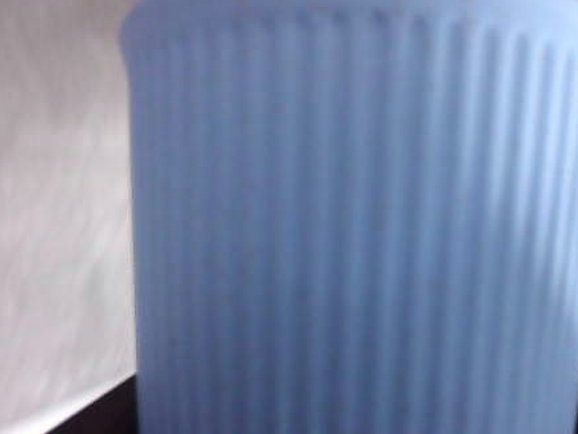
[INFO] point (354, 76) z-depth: 6 centimetres
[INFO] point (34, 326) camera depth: 30 centimetres
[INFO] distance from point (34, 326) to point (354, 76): 27 centimetres
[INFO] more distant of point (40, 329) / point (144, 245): point (40, 329)
